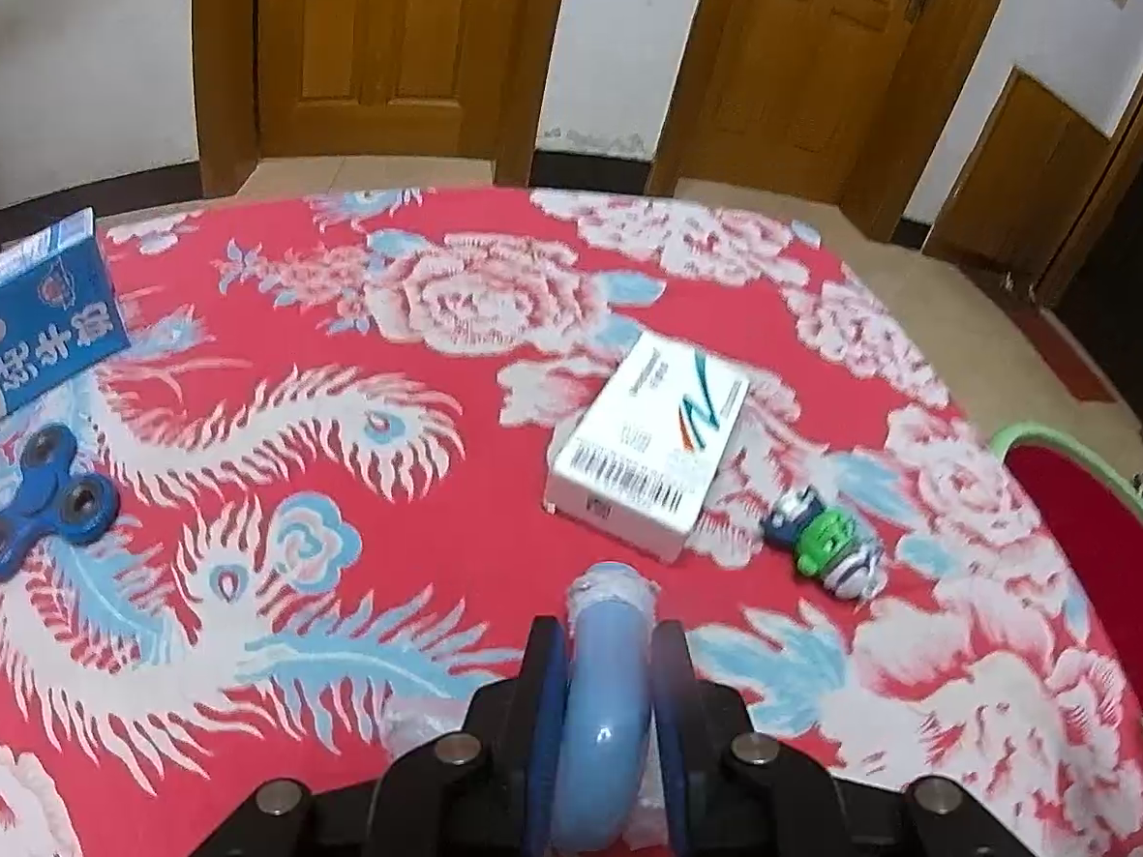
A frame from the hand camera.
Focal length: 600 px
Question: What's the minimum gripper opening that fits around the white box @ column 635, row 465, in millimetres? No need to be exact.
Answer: 49

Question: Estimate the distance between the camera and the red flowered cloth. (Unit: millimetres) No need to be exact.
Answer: 205

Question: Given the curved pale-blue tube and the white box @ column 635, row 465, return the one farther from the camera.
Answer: white box

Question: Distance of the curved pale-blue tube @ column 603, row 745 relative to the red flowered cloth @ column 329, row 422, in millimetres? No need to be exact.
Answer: 170

